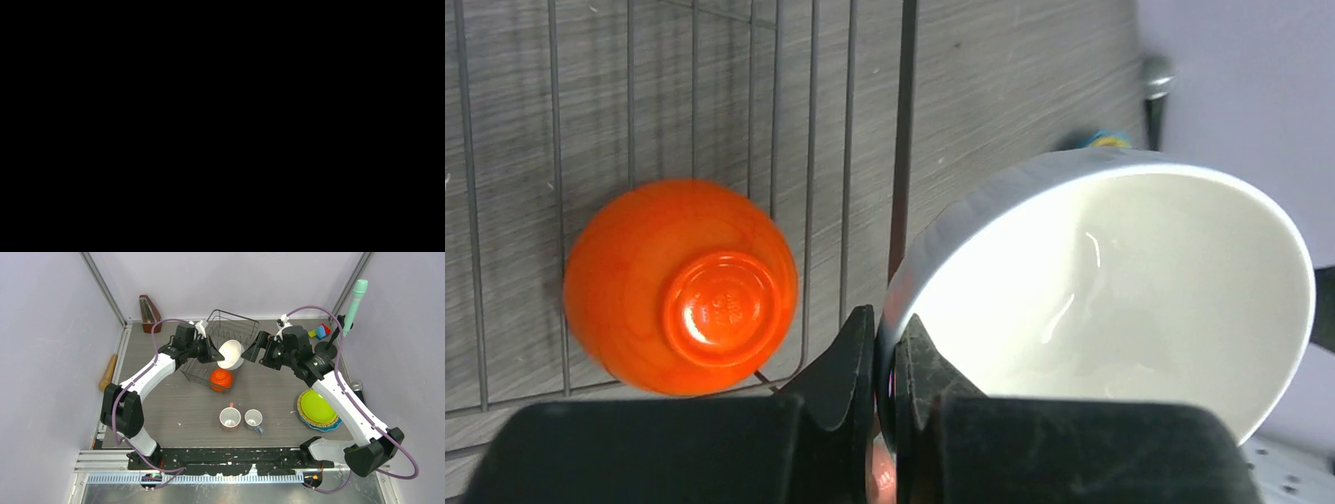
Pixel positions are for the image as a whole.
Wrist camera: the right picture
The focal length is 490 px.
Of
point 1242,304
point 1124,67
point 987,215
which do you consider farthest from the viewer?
point 1124,67

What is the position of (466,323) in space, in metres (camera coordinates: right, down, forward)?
(-0.194, 0.033, 0.220)

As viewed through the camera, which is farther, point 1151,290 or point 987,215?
point 1151,290

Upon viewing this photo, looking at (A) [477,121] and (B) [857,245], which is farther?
(B) [857,245]

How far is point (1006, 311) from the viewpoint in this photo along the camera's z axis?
0.567ft

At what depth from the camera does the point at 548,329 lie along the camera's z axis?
9.45 inches

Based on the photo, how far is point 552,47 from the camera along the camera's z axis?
22.6 cm

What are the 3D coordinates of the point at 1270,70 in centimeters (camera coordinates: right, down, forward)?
(43.4, -20.7, 54.8)

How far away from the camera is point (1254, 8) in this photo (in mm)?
533

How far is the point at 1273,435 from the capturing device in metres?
0.72

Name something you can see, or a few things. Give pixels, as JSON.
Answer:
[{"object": "wires", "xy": [632, 97]}]

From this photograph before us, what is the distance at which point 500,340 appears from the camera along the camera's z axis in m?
0.23

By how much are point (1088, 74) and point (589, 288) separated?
0.52 metres

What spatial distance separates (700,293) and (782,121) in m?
0.14

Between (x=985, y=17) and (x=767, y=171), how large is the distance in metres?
0.24

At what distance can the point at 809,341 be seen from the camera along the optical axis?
13.43 inches

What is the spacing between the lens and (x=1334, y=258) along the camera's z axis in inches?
22.96

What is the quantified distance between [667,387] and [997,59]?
0.37 m
